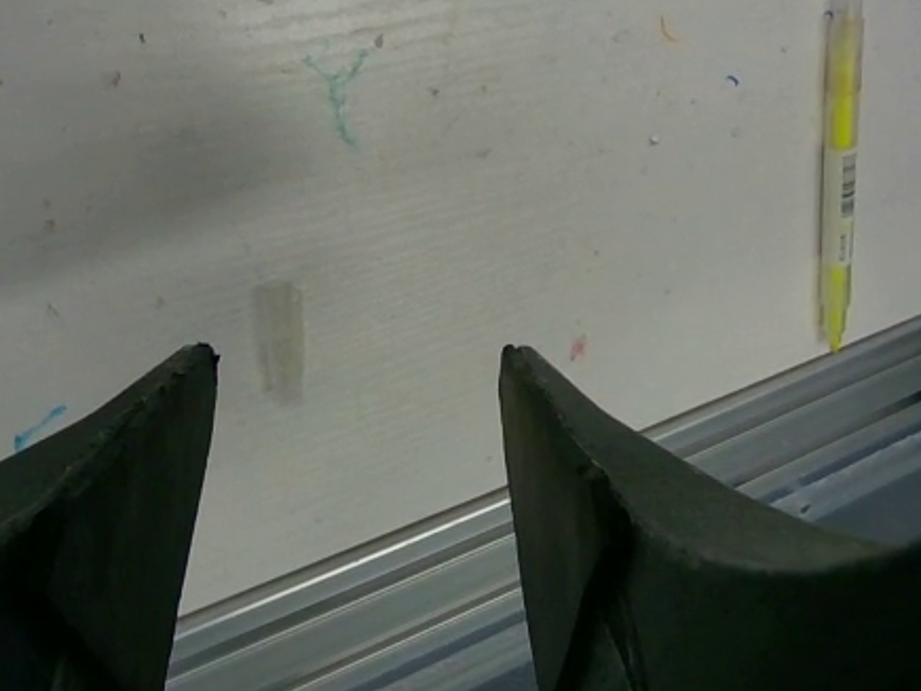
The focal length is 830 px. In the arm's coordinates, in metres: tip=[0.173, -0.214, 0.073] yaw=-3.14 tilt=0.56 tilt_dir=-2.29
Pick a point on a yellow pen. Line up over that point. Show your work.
Yellow pen: at (846, 20)
Going straight down, the gripper lands at: (274, 219)
Offset right in the image ≈ 0.180 m
Offset up in the image ≈ 0.039 m
Image right, in the arm's axes = (cos(yaw), sin(yaw)) = (cos(-3.14), sin(-3.14)) = (-1.000, -0.002)
Image up, in the arm's axes = (-sin(yaw), cos(yaw)) = (0.002, -1.000)
Move = offset right · image right + offset up · image up = 0.180 · (-1.000, -0.002) + 0.039 · (0.002, -1.000) = (-0.180, -0.039) m
Goal = tip + move = (0.173, -0.214) + (-0.180, -0.039) = (-0.007, -0.253) m
Length of the move = √((-0.180)² + (-0.039)²) = 0.184 m
Lined up already (within 0.02 m)? 0.184 ≥ 0.02, so no
